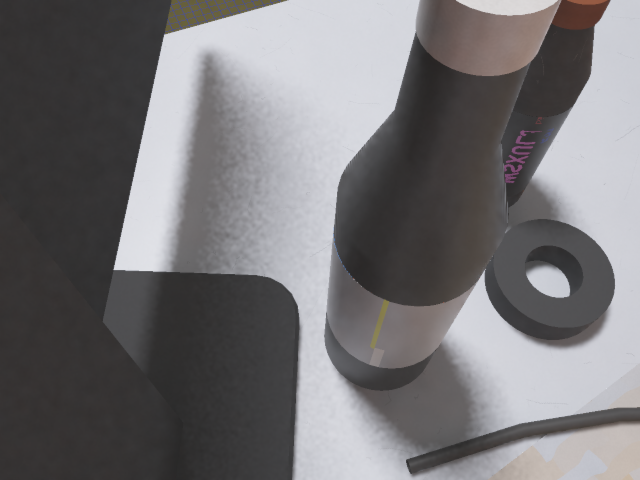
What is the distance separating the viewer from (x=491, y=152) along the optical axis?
0.548ft

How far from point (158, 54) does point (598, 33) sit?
1.067 feet

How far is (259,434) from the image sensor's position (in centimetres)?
29.5

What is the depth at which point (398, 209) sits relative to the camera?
0.596 ft

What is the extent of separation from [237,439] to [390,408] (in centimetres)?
8.0

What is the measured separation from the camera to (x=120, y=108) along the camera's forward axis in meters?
0.27

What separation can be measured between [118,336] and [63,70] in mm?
156

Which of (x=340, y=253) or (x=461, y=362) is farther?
(x=461, y=362)

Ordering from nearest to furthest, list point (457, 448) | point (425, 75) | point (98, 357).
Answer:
1. point (425, 75)
2. point (98, 357)
3. point (457, 448)

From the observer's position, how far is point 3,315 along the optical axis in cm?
12.0

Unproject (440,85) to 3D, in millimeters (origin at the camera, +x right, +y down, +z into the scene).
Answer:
(29, -37, 144)

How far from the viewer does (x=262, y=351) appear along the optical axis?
315 millimetres

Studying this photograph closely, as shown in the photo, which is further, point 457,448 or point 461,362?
point 461,362

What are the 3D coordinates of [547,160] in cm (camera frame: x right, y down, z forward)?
(14.8, -5.2, 39.2)

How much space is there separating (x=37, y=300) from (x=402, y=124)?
0.10 m

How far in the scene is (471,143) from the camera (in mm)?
158

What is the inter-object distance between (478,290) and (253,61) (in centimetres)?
22.4

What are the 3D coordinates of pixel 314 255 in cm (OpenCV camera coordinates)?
(-0.3, 0.9, 35.4)

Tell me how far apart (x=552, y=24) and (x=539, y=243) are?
4.94 inches

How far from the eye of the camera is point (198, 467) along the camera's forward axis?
287 mm

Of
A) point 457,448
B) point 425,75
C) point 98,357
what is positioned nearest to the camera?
point 425,75

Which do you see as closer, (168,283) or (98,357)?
(98,357)

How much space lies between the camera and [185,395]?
0.30m
